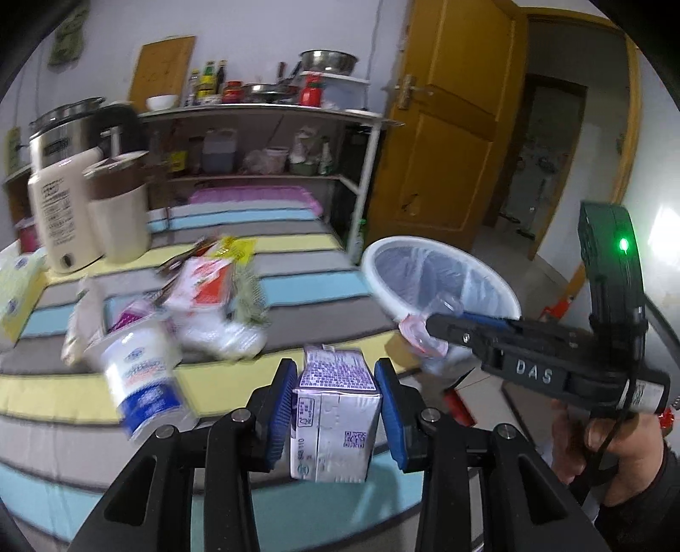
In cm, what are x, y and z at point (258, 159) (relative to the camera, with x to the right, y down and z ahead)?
(-36.1, -62.8, 104.3)

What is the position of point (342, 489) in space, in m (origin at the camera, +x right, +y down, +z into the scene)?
(0.004, 0.120, 0.130)

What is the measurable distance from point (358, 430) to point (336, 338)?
142 millimetres

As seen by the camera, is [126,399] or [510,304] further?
[510,304]

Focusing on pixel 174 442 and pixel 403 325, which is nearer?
pixel 174 442

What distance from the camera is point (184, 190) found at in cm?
105.4

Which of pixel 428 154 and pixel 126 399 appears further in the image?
pixel 428 154

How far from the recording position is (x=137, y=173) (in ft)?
0.720

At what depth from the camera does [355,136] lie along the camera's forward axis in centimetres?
115.1

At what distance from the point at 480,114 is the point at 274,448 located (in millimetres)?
1566

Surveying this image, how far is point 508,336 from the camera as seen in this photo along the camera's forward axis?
0.119 m

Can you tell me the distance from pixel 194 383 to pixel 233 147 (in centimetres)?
115.0

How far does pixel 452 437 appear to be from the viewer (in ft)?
0.202

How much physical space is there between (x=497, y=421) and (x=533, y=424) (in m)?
0.160

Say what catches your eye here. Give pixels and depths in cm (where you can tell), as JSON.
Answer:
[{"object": "table", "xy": [297, 292], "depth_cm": 27.4}, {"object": "cream kettle", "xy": [59, 216]}, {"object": "crumpled clear bag", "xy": [229, 335]}, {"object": "bin", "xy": [425, 271], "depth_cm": 45.6}, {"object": "tissue pack", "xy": [15, 289]}, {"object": "purple milk carton", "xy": [334, 420], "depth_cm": 9.1}]

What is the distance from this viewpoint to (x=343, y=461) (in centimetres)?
9.5

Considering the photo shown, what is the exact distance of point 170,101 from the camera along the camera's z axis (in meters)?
0.587

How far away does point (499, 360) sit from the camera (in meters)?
0.107
